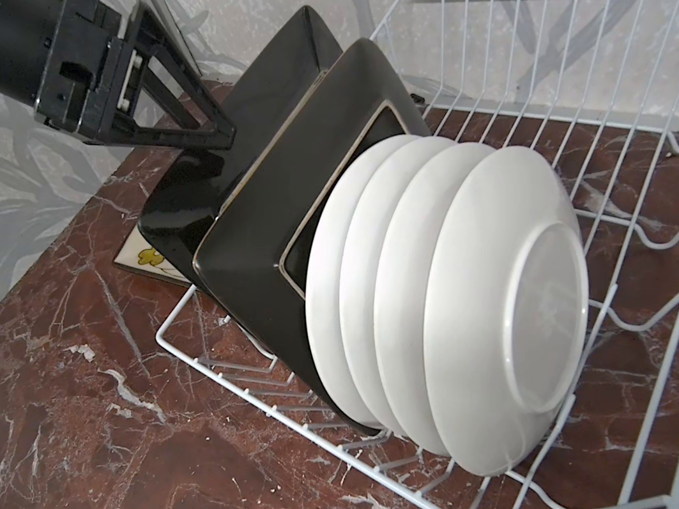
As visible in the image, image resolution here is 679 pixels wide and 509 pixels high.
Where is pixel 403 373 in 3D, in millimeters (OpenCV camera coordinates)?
(35, 64, 241)

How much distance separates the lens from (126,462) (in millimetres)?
399

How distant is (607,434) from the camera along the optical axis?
32.7cm

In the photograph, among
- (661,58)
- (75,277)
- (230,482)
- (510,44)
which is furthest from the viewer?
(75,277)

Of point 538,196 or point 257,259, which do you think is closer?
point 257,259

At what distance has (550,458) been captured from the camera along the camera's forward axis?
1.064ft

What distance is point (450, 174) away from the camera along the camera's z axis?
26.8 centimetres

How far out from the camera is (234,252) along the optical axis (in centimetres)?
24.0

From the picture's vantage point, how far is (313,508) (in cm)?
33.7

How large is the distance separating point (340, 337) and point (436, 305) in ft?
0.199

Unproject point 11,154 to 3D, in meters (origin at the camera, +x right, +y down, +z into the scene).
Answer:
(-0.503, -0.142, 0.633)

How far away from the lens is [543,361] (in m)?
0.276

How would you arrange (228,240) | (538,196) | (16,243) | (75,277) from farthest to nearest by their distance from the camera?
(16,243) > (75,277) > (538,196) > (228,240)

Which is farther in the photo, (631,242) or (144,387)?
(144,387)

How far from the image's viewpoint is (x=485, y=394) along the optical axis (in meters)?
0.242

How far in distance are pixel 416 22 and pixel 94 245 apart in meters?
0.520

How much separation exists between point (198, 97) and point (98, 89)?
5.4cm

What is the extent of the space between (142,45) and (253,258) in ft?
0.381

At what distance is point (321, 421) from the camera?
0.379 m

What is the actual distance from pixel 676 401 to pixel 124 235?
0.636m

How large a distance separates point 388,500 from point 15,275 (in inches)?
26.94

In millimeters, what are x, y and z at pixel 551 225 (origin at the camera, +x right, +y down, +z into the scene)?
(125, -14, 275)

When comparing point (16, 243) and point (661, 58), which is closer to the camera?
point (661, 58)
